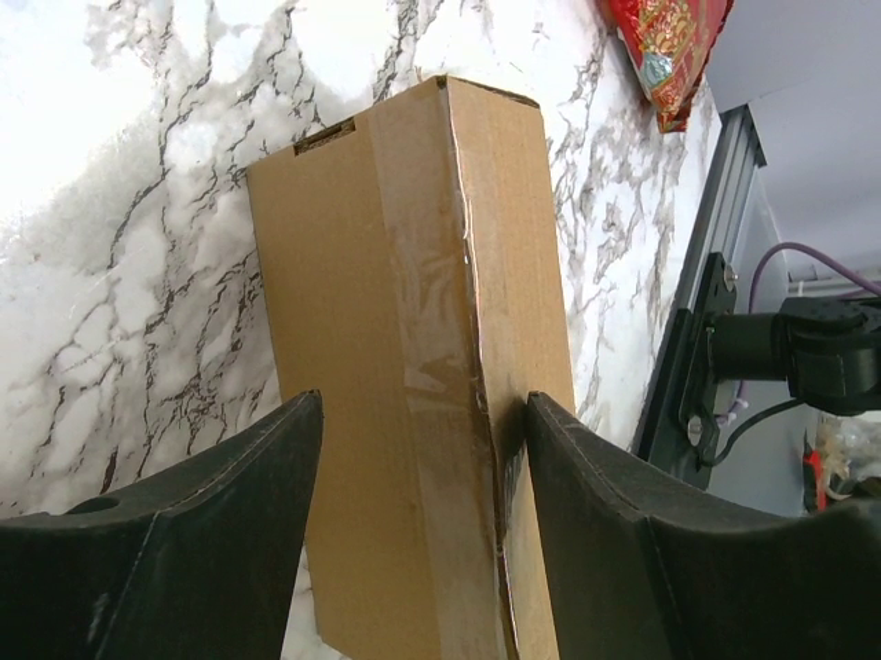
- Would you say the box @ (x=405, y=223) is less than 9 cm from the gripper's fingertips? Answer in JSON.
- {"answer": true}
